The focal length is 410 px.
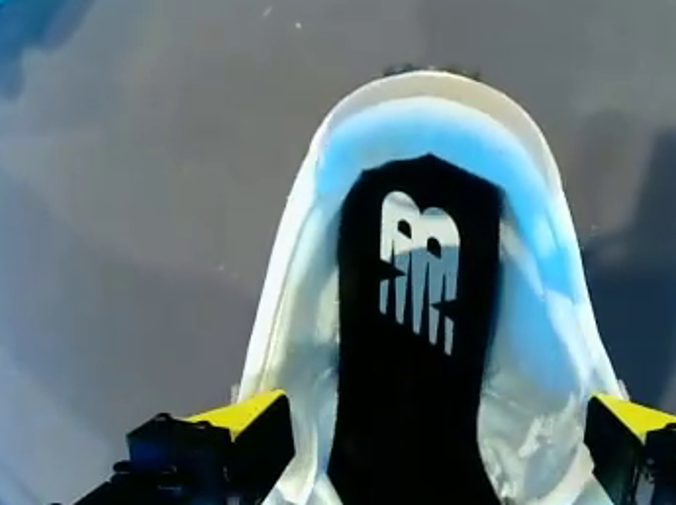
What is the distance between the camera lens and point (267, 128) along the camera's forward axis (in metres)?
0.199

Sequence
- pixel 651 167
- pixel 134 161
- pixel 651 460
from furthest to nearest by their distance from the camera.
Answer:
pixel 134 161 → pixel 651 167 → pixel 651 460

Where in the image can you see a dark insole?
(412, 337)

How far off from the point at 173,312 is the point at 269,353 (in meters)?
0.119

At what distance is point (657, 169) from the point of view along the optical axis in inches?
6.53

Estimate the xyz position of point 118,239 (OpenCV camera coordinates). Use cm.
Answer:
(-12.9, -0.7, 21.6)

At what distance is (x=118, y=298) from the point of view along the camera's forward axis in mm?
217

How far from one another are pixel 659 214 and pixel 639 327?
0.063m

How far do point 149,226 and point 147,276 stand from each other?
27 millimetres

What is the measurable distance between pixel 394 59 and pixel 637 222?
150mm

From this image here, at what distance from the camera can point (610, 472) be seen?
0.234ft

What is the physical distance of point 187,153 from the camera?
0.678 feet

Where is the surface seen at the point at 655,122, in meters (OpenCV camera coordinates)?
(0.166, -0.073, 0.165)

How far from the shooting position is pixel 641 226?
0.169 m

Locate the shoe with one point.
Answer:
[520, 359]

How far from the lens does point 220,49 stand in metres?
0.203

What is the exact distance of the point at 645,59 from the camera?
0.164 m

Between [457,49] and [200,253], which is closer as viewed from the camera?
[457,49]
